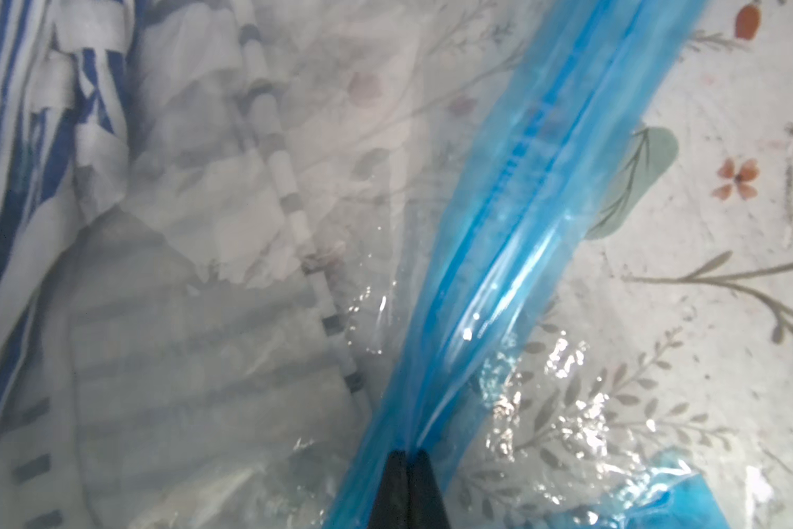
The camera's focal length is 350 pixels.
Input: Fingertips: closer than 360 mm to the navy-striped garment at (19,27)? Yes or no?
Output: Yes.
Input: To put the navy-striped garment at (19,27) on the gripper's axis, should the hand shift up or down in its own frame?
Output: Up.
